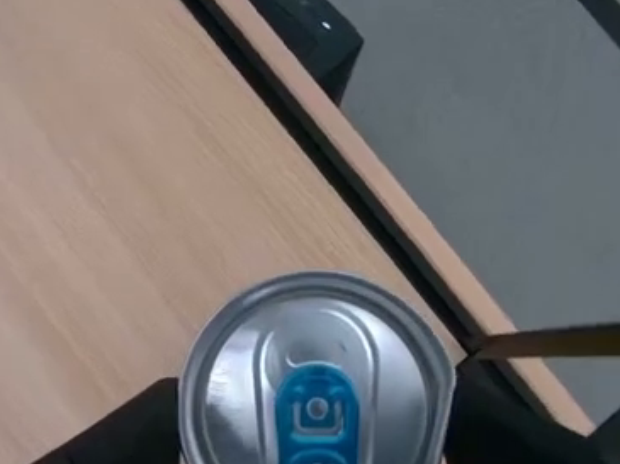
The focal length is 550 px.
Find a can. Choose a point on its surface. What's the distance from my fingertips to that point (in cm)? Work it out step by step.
Where the fingertips would meet: at (318, 396), depth ≈ 10.9 cm
Can: at (316, 379), depth ≈ 10.0 cm
Ahead = object depth - fingertip depth = 10.0 - 10.9 = -0.9 cm
Right of the fingertips ≈ -0.1 cm
Down from the fingertips ≈ -0.5 cm
Total distance = √(ahead² + right² + down²) = √((-0.9)² + (-0.1)² + (-0.5)²) = 1.0 cm
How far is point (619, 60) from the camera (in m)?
1.20
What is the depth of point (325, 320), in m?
0.10
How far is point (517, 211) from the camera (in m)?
1.14
